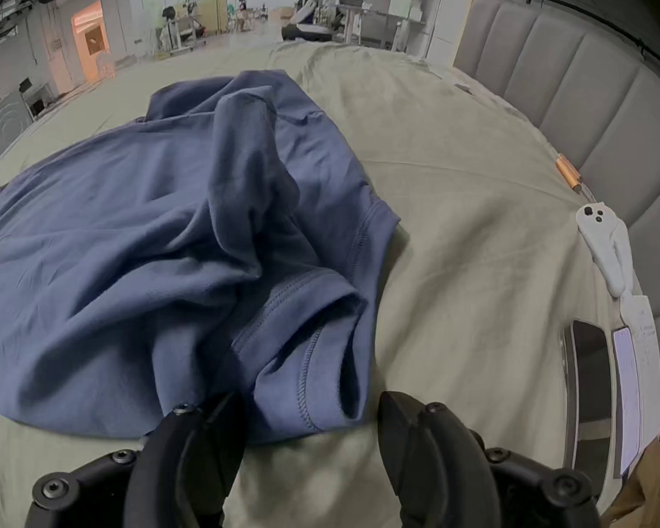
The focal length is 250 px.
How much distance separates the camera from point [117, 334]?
3.8 in.
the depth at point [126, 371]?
3.6 in.
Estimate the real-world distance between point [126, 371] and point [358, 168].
7.7 in.
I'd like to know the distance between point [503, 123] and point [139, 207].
22.4 in.
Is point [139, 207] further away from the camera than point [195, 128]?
No.
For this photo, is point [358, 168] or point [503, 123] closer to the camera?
Point [358, 168].
